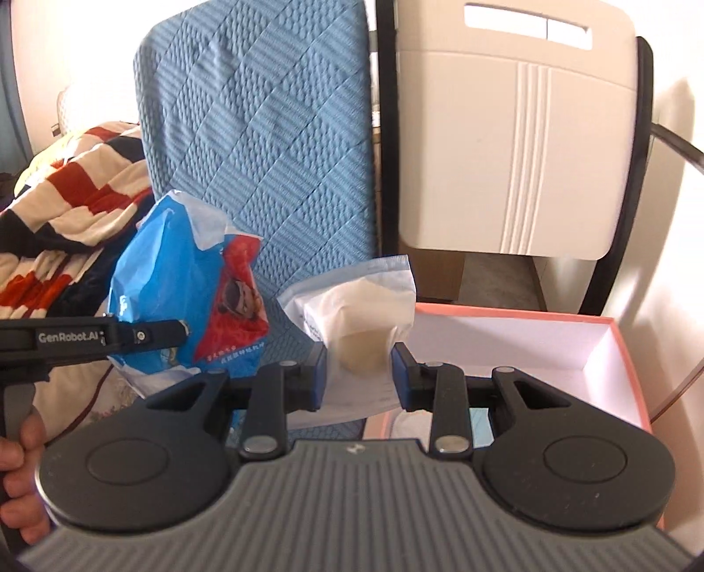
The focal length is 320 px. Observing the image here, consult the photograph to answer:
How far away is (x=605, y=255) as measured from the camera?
0.357m

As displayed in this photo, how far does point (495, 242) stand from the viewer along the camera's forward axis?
37.8 cm

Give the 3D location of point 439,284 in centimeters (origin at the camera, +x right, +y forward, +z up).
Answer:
(26.3, 100.3, -4.9)

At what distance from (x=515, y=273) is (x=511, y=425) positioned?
1224mm

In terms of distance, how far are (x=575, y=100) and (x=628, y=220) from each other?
0.568ft

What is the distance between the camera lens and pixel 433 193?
1.192ft

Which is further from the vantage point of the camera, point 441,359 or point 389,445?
point 441,359

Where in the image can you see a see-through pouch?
[357, 317]

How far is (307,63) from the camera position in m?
0.310

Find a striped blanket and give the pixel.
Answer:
[66, 189]

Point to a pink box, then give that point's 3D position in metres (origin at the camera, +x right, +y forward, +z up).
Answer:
(616, 348), at (0.346, 0.322, -0.106)

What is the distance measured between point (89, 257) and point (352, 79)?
530mm

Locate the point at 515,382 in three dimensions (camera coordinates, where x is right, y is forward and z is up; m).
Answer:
(0.045, 0.080, -0.032)

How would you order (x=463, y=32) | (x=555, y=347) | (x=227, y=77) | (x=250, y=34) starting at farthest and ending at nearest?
(x=555, y=347), (x=227, y=77), (x=250, y=34), (x=463, y=32)

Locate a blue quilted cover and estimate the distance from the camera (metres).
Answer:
(264,132), 0.366 metres

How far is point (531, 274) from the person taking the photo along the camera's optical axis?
111.2 centimetres

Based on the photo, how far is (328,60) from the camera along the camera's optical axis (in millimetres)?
300

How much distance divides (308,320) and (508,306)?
1038 millimetres

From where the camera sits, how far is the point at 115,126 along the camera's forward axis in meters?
0.769

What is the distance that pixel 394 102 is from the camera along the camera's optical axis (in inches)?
12.28

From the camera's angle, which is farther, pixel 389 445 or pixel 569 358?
pixel 569 358
